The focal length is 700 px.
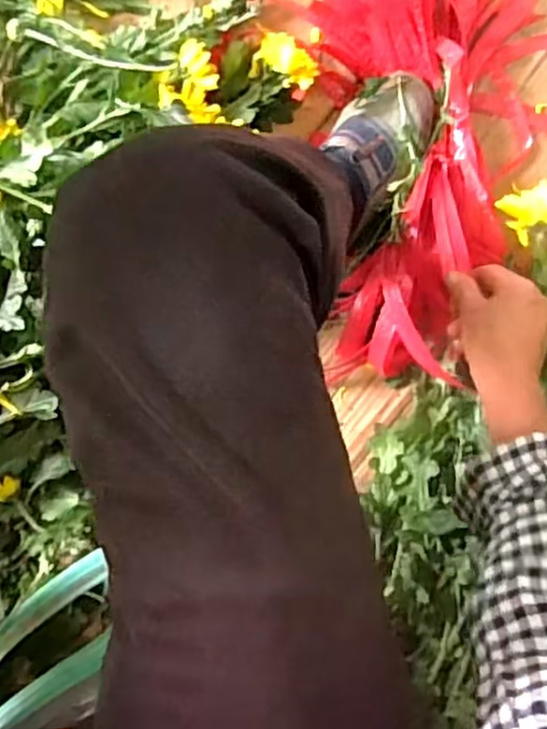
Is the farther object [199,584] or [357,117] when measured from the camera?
[357,117]

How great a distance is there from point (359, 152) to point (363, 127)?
36 millimetres

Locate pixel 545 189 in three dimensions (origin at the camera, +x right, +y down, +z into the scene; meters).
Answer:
(0.243, -0.156, 0.602)

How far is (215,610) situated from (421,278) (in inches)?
17.81

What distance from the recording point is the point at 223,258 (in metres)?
0.24

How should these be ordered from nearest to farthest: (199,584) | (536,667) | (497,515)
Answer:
(199,584)
(536,667)
(497,515)

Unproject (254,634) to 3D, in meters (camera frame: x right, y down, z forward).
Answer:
(-0.006, 0.095, 0.257)

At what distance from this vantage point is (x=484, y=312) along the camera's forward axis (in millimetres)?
532

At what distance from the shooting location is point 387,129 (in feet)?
2.13

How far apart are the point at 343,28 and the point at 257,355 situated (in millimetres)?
539

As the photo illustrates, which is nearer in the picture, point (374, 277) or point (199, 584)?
point (199, 584)

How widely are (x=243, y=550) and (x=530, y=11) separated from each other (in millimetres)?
669

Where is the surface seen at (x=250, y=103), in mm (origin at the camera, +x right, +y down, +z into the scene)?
(-22, -250, 654)

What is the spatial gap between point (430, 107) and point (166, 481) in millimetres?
544

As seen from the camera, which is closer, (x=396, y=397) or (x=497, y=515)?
(x=497, y=515)

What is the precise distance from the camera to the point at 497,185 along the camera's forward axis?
69.3 cm

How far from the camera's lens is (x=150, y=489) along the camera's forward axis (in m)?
0.25

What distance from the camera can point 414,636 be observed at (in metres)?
0.66

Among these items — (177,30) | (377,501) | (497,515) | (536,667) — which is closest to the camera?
(536,667)

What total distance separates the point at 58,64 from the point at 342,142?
0.27m

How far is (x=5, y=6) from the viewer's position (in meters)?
0.65

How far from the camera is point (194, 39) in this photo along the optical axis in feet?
2.04

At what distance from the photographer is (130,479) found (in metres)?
0.25
